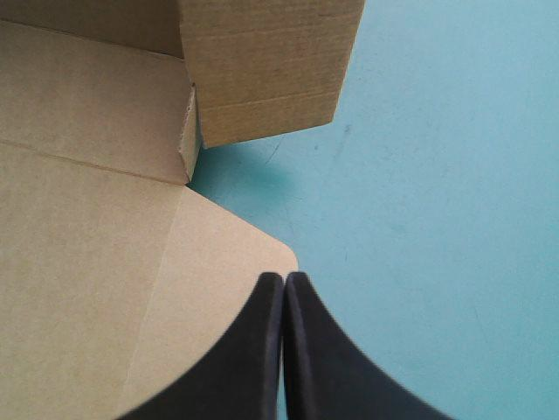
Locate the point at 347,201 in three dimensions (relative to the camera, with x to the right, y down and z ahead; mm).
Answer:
(60, 10, 379)

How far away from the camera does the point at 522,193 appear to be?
0.407 m

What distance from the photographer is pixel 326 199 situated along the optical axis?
37.7 centimetres

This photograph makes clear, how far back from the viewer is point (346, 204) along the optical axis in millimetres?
378

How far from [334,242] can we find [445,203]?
0.112 m

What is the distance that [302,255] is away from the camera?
35.6 centimetres

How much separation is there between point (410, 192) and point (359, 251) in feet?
0.247

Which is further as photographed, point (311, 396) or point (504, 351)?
point (504, 351)

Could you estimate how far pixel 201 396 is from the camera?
2.53 inches

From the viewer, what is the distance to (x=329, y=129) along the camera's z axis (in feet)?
1.322

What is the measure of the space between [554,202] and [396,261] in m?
0.171

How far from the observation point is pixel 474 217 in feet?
1.283

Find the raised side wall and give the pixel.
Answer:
[262,62]

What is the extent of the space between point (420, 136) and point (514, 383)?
22.2cm

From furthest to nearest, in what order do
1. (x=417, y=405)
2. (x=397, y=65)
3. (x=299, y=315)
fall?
1. (x=397, y=65)
2. (x=299, y=315)
3. (x=417, y=405)

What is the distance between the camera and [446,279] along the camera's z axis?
36.6 cm

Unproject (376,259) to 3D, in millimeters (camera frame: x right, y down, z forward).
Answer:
(83, 59, 364)

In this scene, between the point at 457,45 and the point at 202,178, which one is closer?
the point at 202,178
